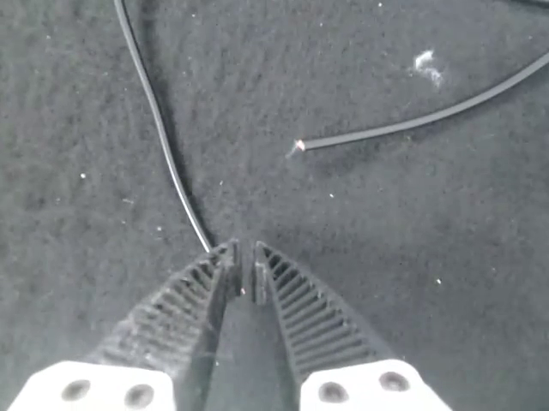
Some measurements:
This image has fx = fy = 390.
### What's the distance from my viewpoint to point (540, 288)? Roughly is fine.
approx. 13 cm

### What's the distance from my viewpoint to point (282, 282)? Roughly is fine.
approx. 11 cm

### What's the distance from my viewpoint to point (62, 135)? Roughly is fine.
approx. 14 cm

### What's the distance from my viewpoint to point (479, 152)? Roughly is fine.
approx. 13 cm

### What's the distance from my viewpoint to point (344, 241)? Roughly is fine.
approx. 13 cm

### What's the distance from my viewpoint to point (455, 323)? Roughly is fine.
approx. 13 cm

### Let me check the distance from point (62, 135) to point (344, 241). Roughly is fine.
approx. 11 cm

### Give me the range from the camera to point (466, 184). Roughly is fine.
approx. 13 cm

